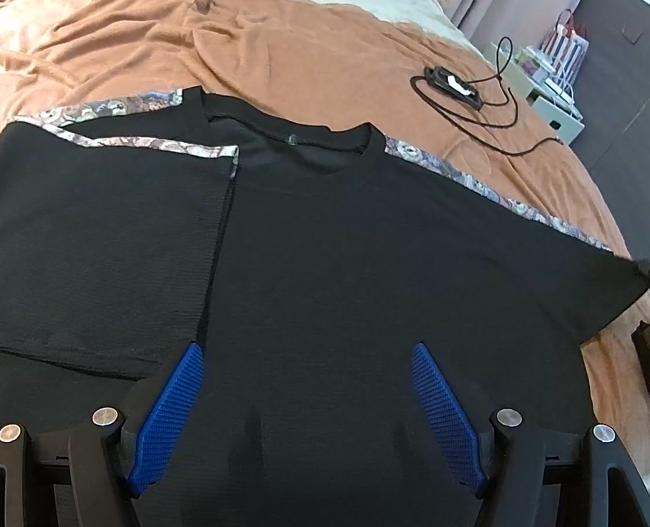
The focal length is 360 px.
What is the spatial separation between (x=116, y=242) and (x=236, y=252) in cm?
8.0

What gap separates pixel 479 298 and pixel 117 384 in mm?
267

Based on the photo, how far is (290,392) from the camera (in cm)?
19.5

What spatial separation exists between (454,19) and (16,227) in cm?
150.8

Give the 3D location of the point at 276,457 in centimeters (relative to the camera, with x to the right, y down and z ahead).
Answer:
(-2.4, 10.4, 17.1)

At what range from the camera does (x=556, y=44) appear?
1097mm

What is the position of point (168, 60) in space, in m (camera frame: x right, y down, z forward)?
(-0.165, -0.216, 0.312)

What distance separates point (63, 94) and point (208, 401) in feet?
1.030

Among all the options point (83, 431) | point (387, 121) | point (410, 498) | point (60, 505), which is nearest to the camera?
point (83, 431)

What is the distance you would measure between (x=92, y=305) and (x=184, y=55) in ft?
0.949

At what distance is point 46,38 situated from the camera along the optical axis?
0.844ft

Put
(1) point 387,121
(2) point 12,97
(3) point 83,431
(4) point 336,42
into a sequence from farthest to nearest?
(4) point 336,42 → (1) point 387,121 → (2) point 12,97 → (3) point 83,431

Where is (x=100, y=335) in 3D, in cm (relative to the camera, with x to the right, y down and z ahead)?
(-12.3, 4.1, 16.7)

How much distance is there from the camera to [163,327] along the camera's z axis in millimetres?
185

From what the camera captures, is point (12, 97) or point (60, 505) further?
point (12, 97)

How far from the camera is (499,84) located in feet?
2.020

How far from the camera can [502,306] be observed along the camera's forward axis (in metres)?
0.283

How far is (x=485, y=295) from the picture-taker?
0.925ft

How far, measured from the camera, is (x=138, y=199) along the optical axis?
0.223m

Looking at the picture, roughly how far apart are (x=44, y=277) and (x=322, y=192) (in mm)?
218

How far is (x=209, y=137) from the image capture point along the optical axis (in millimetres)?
277

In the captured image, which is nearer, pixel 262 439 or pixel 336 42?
pixel 262 439

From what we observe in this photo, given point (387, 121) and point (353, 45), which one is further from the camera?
point (353, 45)
